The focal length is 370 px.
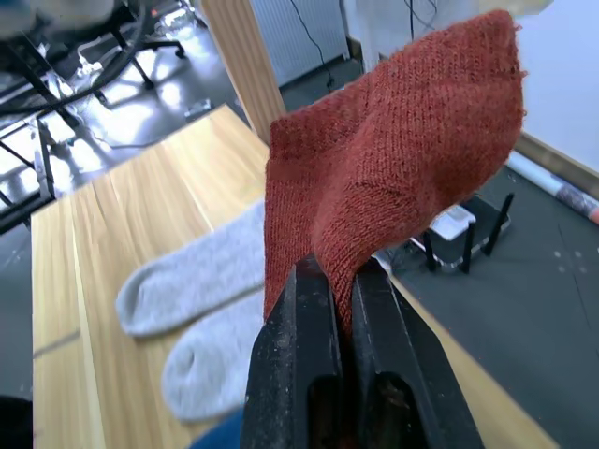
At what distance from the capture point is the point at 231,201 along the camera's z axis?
38.2 centimetres

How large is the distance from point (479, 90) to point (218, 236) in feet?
0.954

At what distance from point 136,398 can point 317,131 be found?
25.8 centimetres

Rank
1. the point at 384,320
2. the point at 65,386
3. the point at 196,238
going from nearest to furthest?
the point at 384,320 < the point at 65,386 < the point at 196,238

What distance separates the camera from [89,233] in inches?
16.39

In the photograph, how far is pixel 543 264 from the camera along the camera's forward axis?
857mm

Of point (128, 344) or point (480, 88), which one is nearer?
point (480, 88)

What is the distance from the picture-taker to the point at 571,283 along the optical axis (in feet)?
2.684

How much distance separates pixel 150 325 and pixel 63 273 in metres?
0.160

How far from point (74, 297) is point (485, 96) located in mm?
394

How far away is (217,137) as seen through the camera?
1.532 feet

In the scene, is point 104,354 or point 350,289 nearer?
point 350,289

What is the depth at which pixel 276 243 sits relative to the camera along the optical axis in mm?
125

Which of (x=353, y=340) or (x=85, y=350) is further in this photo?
(x=85, y=350)

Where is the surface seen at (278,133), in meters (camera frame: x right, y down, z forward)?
(-0.007, -0.029, 0.117)

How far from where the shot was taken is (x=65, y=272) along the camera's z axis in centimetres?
38.4

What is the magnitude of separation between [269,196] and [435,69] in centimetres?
6.7

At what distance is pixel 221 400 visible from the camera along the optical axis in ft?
0.790

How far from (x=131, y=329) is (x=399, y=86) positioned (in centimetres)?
29.2

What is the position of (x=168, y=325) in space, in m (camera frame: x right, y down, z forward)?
(-0.105, 0.082, 0.291)

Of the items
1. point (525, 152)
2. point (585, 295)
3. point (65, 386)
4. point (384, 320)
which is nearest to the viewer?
point (384, 320)

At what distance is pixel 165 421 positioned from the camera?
0.252m

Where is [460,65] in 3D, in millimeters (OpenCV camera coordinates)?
(35, -34, 78)
